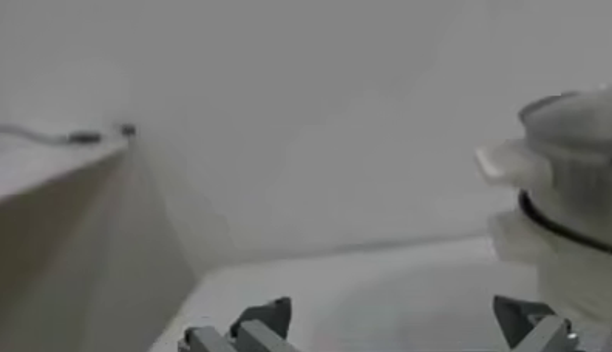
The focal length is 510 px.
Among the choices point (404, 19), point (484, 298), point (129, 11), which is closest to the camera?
point (484, 298)

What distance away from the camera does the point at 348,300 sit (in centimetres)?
61.8

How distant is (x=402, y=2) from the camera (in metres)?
0.675

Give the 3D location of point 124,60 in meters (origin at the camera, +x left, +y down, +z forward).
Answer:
(0.255, -0.163, 0.763)

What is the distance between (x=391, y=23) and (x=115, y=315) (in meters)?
0.643

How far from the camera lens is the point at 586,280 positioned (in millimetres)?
322

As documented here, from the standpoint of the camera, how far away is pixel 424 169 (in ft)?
2.382

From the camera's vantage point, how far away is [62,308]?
0.891 meters

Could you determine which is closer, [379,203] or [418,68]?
[418,68]

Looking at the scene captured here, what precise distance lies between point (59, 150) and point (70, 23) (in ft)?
0.691

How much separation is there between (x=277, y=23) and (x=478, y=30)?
0.272 meters

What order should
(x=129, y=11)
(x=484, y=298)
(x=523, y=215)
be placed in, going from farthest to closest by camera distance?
(x=129, y=11), (x=484, y=298), (x=523, y=215)

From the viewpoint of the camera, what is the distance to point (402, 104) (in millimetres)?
709

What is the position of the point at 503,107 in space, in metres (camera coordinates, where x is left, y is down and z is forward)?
(-0.275, -0.096, 0.686)

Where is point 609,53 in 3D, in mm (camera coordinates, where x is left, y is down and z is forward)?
(-408, -166, 645)

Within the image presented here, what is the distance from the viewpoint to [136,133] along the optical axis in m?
0.788

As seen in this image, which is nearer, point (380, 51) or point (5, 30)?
point (380, 51)

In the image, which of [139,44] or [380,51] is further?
[139,44]

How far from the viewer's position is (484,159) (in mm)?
387

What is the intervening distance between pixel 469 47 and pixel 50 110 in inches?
24.24

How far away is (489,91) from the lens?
684mm

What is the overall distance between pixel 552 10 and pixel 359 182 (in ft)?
1.154

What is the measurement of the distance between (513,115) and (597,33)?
150mm
